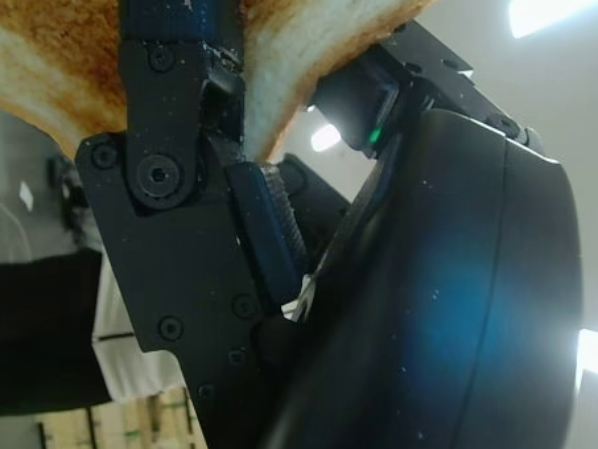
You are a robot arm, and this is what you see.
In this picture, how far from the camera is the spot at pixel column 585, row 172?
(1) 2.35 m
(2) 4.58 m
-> 1
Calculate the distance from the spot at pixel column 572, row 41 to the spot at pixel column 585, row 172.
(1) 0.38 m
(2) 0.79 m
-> 2
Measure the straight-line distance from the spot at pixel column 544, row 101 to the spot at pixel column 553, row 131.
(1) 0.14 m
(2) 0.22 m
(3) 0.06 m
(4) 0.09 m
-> 2
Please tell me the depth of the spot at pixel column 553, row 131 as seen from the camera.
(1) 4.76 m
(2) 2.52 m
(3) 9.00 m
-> 2
